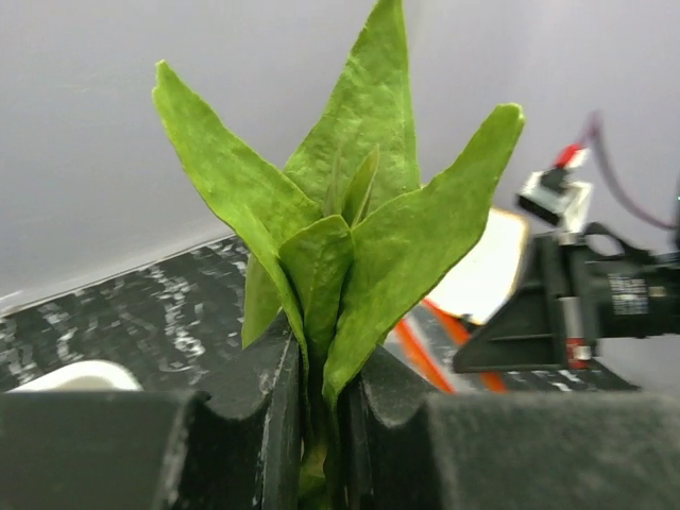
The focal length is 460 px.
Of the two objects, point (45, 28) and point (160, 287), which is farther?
point (160, 287)

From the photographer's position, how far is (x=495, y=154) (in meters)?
0.081

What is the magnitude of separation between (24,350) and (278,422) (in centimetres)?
64.4

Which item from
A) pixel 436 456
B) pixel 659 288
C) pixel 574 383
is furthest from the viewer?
pixel 574 383

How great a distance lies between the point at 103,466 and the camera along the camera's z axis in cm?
3.0

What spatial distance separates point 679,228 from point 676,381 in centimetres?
60.7

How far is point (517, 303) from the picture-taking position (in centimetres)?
34.6

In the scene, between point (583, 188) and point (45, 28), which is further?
point (45, 28)

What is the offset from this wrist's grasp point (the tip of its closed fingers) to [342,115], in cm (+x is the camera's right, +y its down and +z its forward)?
(0.7, -7.3, 2.4)

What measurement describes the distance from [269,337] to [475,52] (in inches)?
33.54

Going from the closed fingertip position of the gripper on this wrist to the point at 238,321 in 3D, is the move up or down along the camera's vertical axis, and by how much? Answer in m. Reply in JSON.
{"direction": "down", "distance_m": 0.080}

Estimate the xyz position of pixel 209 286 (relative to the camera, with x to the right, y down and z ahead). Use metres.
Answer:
(-0.209, 0.050, 0.730)

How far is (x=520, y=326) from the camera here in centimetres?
34.4

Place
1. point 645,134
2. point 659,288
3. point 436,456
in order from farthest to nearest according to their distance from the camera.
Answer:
1. point 645,134
2. point 659,288
3. point 436,456

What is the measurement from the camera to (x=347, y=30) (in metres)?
0.789

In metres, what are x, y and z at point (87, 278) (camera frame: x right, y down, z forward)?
(-0.384, 0.036, 0.684)

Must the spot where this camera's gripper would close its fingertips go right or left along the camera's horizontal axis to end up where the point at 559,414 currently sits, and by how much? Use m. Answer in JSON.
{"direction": "right", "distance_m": 0.022}

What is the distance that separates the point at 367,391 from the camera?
0.265 feet

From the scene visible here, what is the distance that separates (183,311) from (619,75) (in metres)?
0.735

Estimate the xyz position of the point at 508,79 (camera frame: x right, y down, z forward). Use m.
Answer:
(0.291, -0.305, 0.801)

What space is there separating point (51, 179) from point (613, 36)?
0.807 meters

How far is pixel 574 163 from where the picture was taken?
38.0 centimetres

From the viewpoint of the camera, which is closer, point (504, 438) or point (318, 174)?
point (504, 438)

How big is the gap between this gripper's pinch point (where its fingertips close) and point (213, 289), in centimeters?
61.0

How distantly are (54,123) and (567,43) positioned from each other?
29.23 inches

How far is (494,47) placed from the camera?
31.50 inches

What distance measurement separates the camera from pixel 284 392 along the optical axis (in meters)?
0.082
